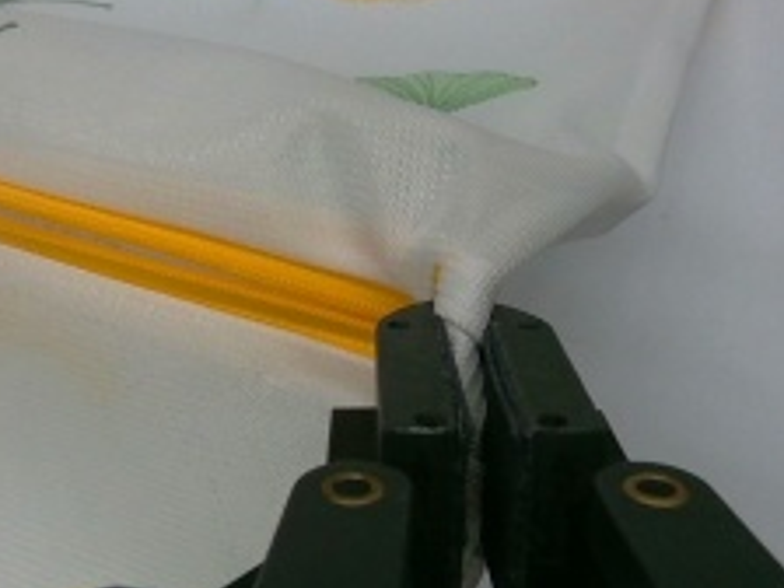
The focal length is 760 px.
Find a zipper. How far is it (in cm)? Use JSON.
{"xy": [327, 306], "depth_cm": 14.5}
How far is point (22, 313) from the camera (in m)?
0.17
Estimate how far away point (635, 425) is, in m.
0.17
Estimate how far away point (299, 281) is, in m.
0.15
